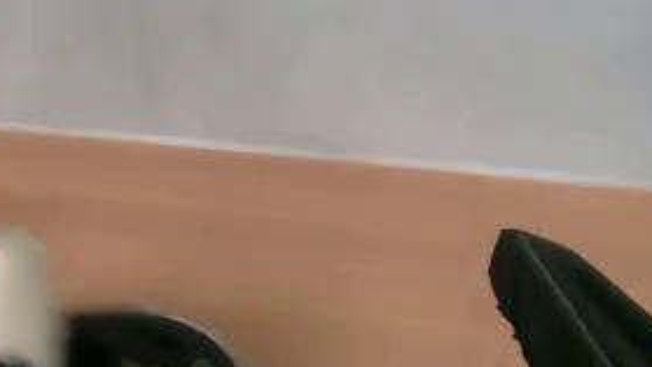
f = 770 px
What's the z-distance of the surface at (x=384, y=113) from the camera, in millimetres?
713 millimetres
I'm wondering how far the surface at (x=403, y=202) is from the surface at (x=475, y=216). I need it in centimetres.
6.3 centimetres
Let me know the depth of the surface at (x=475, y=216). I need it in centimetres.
71.2 centimetres
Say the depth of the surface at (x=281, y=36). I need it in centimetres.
68.7 centimetres
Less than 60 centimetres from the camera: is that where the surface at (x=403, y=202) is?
No
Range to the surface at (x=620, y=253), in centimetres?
69.3 centimetres
